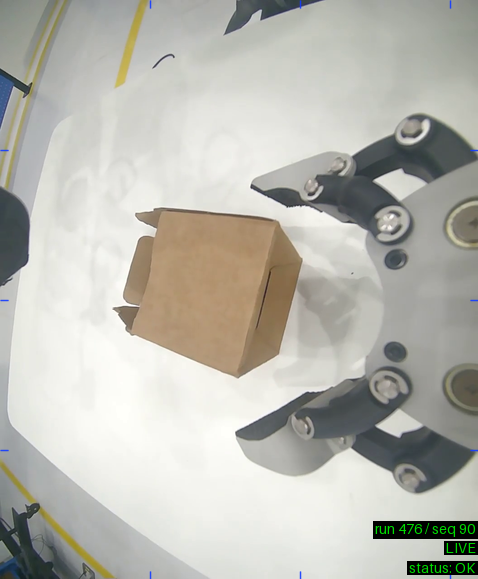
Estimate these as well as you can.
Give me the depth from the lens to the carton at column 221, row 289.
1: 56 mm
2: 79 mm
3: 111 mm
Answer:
3
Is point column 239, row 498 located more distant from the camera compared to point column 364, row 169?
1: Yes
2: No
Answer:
1
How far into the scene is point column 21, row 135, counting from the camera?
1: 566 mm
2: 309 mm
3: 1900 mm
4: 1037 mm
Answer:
3
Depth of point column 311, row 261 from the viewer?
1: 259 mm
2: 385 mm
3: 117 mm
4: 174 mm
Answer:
4
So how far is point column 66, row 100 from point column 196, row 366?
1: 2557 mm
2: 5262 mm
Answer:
1
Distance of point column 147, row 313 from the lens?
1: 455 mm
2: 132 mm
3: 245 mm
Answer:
2
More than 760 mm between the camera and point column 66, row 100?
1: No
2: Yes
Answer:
2
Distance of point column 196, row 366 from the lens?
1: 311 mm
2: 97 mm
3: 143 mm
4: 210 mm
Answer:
4
